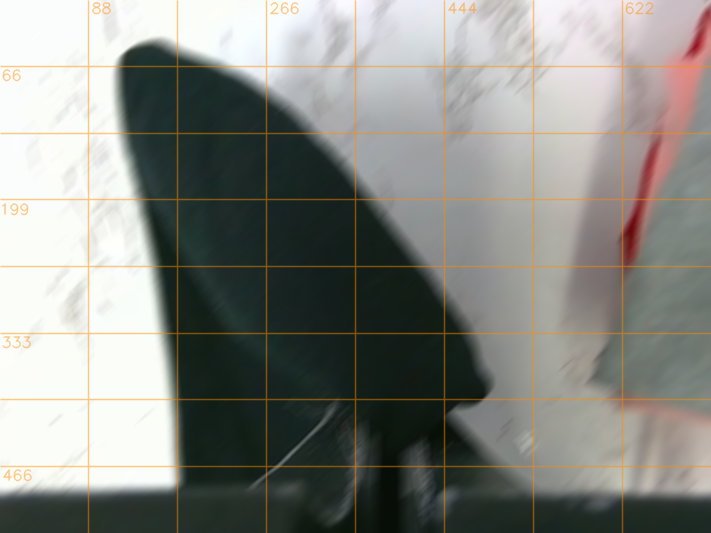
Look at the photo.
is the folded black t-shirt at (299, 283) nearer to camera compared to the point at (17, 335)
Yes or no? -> Yes
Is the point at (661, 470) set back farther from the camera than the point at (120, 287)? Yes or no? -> No
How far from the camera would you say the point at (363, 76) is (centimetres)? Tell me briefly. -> Close to 36.4 cm.
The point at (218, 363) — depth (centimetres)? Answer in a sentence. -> I'd estimate 33.4 cm.
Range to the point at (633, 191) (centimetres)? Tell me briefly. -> 32.7 cm, roughly.
